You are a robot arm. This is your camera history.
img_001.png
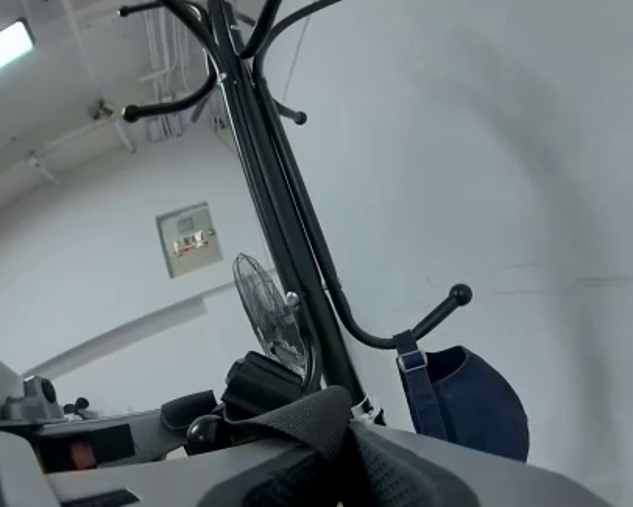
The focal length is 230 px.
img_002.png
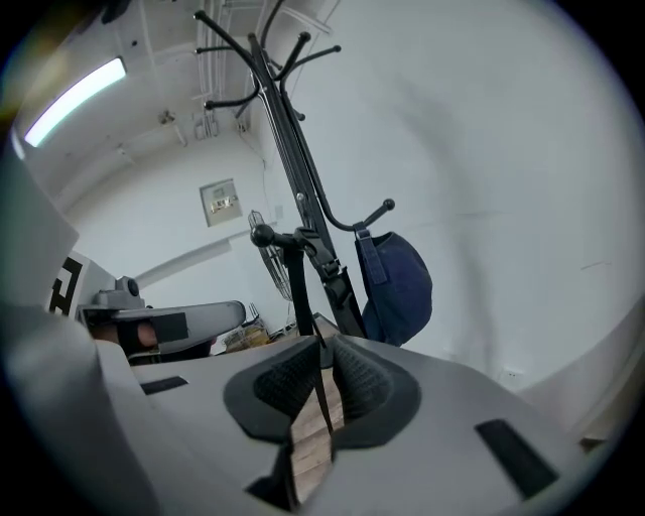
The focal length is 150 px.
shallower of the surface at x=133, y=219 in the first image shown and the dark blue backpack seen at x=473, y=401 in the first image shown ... dark blue backpack seen at x=473, y=401 in the first image shown
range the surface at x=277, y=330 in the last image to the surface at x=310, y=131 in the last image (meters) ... 2.4
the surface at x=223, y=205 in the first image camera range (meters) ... 2.2
